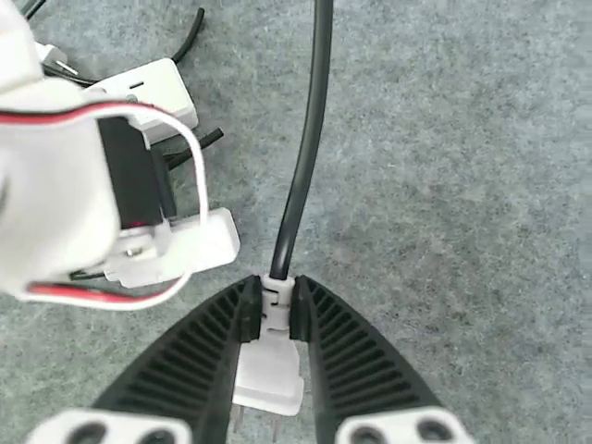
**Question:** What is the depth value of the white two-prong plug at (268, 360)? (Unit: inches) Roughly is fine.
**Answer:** ~5 in

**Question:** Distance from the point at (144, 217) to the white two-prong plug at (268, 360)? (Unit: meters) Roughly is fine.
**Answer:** ~0.06 m

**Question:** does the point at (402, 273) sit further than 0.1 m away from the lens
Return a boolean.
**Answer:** true

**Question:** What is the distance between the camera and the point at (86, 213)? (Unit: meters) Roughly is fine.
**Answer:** ~0.10 m

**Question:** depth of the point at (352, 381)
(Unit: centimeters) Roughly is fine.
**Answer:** ~9 cm

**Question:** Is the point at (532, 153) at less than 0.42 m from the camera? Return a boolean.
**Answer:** true

